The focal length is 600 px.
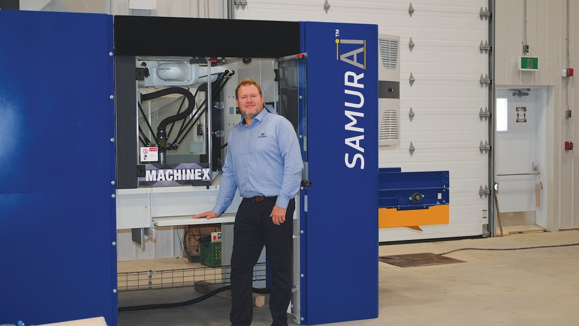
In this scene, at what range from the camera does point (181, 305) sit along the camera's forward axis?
482cm

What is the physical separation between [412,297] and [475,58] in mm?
4394

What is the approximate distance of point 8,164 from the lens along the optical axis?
12.0 ft

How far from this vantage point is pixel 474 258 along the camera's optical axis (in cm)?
685

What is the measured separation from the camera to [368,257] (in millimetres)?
4363

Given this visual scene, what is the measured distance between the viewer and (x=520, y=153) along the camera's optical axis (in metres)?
8.71

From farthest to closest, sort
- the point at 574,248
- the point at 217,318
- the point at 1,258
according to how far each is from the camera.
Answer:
the point at 574,248 > the point at 217,318 > the point at 1,258

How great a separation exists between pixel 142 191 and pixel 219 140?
109cm

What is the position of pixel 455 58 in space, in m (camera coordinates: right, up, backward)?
(2.26, 1.42, -8.15)

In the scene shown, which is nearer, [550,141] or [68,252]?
[68,252]

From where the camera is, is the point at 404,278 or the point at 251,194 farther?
the point at 404,278

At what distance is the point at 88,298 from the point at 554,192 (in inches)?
278

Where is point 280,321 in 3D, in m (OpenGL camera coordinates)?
(-0.06, -1.05, -3.96)

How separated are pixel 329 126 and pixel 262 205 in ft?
2.53

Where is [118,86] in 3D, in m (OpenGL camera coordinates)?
(-1.11, 0.50, -3.89)

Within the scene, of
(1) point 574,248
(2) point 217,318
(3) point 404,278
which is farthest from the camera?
(1) point 574,248

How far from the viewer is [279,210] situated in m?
3.81

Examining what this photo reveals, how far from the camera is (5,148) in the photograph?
3.64 metres

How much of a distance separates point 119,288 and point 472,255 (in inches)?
158

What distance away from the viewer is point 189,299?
509cm

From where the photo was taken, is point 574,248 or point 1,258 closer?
point 1,258

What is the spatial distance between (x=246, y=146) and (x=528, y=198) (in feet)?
20.0

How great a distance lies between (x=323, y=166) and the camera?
13.8 ft
